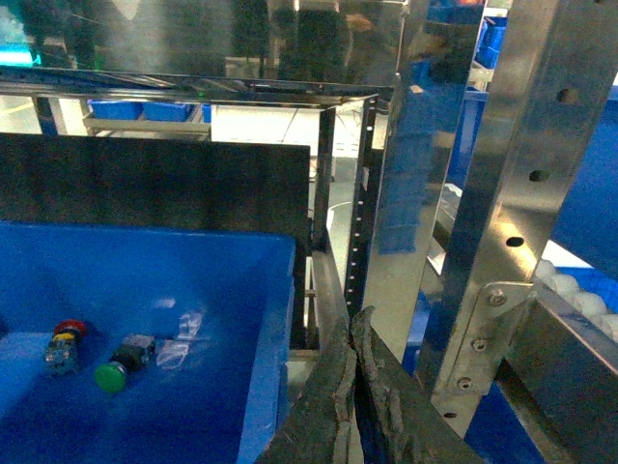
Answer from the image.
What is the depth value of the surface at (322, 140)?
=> It's 0.870 metres away.
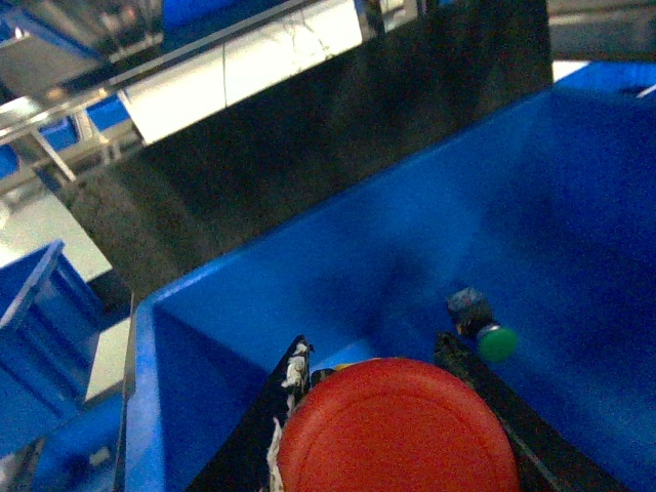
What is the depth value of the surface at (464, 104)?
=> It's 0.419 metres away.
